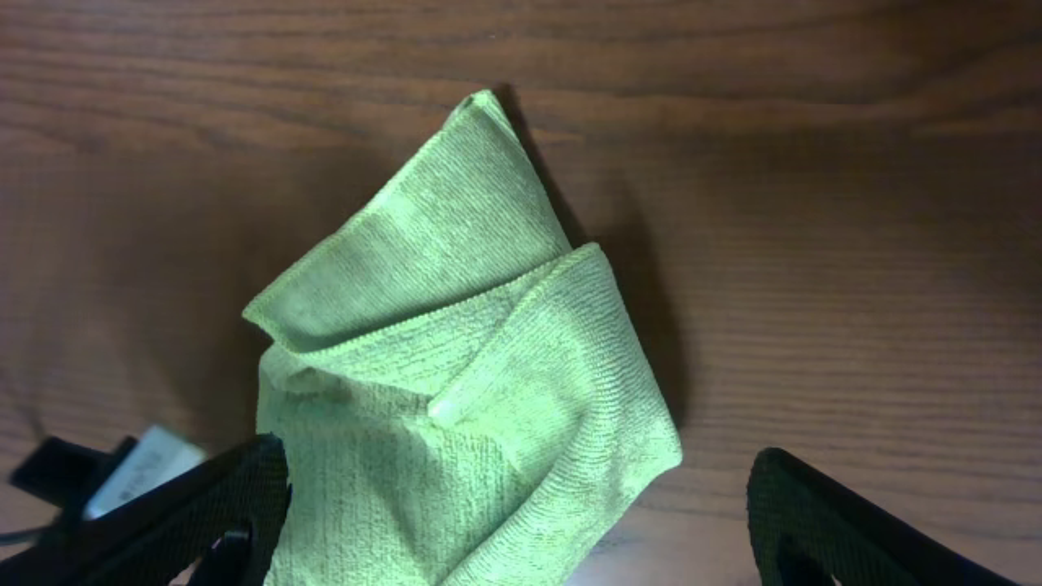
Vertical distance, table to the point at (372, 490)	0.9 inches.
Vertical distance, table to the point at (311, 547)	0.9 inches.
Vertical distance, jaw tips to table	5.9 inches.
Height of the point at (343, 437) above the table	0.9 inches.
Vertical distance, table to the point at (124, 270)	0.0 inches.
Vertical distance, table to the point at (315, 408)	0.9 inches.
